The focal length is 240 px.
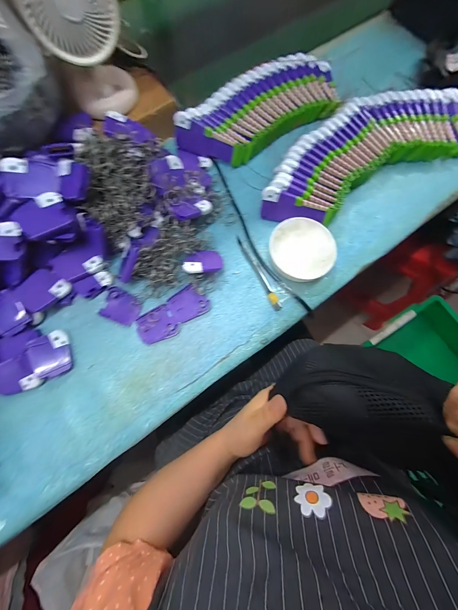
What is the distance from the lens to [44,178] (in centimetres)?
32.7

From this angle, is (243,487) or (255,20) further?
(255,20)

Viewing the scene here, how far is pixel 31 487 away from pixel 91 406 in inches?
4.80

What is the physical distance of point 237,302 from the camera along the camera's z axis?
388mm

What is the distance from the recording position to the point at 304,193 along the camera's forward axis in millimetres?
384

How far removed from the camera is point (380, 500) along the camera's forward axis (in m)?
0.225

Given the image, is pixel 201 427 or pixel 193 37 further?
pixel 193 37

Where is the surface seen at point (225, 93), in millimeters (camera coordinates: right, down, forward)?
(-7, -376, 421)

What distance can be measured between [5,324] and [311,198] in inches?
20.07

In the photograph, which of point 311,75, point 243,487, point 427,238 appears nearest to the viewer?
point 243,487

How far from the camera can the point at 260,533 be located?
0.696 ft

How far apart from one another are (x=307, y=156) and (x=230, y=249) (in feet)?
0.655

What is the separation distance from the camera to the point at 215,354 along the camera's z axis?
0.366m

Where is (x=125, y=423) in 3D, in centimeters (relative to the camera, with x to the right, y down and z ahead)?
(-15.0, 17.1, 34.1)

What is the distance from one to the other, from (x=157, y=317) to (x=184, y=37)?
1.145 metres

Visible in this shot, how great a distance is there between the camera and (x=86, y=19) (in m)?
0.294

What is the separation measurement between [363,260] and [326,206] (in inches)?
4.46

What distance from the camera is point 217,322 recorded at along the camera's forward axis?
37.9 centimetres

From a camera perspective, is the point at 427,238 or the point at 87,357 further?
the point at 427,238

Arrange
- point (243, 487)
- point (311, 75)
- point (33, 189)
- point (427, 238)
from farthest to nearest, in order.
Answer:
point (427, 238) > point (311, 75) > point (33, 189) > point (243, 487)

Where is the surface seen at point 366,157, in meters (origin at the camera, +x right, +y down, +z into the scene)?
(0.237, -0.255, 0.410)

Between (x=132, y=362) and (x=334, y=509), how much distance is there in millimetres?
303

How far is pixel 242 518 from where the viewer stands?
0.229 metres
